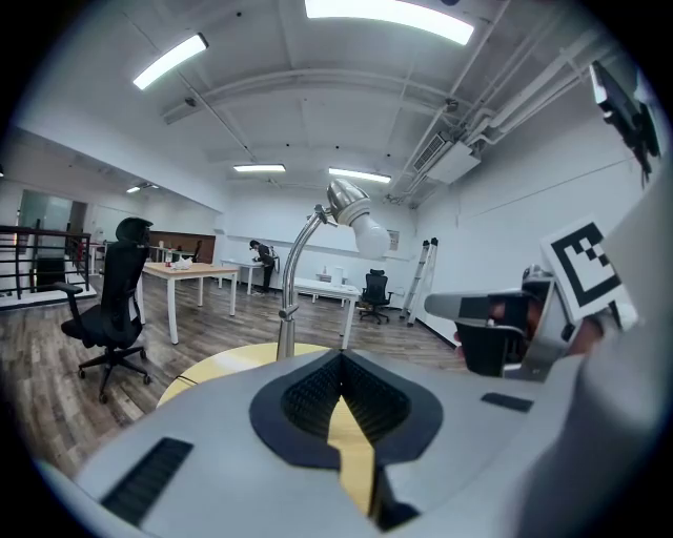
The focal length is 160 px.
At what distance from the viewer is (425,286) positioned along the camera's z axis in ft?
10.586

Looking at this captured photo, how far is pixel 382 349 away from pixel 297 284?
1427mm

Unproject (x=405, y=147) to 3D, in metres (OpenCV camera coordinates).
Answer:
(1.257, -2.324, 2.415)

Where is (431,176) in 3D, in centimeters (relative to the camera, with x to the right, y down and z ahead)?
(166.0, -169.6, 234.7)

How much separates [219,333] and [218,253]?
150.02 inches

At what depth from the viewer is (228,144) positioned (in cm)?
263.1

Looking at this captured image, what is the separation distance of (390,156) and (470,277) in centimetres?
273.6

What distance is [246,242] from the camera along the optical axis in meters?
4.304

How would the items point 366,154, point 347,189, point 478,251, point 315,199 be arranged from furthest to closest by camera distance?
point 315,199 > point 366,154 > point 478,251 > point 347,189

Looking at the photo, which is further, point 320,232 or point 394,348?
point 320,232

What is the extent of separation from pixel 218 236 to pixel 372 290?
16.091 feet

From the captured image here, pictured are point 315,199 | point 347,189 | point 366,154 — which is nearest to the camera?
point 347,189

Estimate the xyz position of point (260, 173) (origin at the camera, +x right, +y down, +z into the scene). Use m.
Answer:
(-2.186, -2.722, 3.779)

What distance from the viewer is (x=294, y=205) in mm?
4230

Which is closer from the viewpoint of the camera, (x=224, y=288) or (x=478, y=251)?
(x=478, y=251)

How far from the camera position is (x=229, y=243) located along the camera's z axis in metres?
4.308

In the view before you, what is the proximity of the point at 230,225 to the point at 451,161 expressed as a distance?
5608 mm

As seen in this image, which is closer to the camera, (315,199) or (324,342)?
(324,342)

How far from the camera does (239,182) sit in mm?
4100

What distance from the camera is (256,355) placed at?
45.8cm

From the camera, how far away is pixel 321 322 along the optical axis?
8.883 ft

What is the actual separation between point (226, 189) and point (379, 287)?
17.119ft

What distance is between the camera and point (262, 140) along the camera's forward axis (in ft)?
8.664
